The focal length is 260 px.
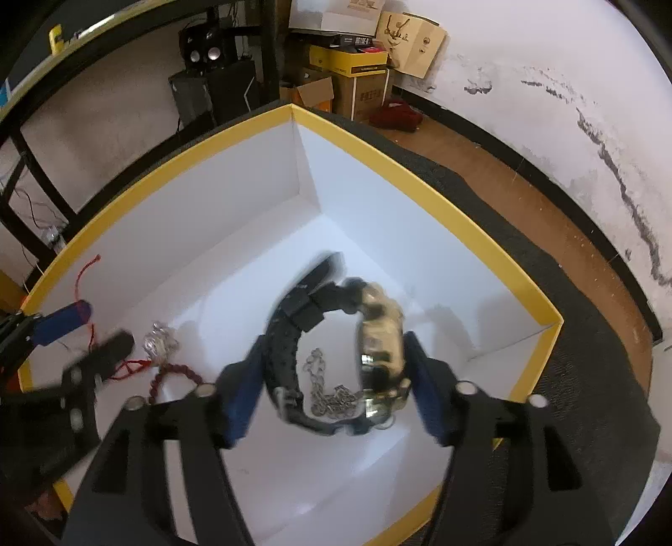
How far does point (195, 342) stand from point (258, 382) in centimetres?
13.3

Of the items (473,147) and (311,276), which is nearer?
(311,276)

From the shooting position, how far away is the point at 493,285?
129 millimetres

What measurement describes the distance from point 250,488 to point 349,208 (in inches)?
9.45

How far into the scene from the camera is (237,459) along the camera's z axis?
14.8 cm

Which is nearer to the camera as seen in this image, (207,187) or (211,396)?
(211,396)

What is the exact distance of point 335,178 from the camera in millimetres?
195

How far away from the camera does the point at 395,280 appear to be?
22.1 centimetres

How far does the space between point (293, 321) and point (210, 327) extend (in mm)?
124

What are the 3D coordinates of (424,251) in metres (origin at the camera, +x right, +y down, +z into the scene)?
(0.059, -0.016, 0.166)

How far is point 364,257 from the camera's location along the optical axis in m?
0.232

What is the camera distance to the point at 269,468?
0.483 ft

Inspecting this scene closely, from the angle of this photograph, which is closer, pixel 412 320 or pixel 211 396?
pixel 211 396

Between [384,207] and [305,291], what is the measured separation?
3.54 inches

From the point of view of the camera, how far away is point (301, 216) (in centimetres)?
25.0

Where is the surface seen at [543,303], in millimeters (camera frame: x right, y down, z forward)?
(109, 15, 104)

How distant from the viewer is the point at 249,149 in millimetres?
178

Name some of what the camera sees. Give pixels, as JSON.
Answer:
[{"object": "chain", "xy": [336, 404]}, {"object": "dark textured mat", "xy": [567, 294]}]
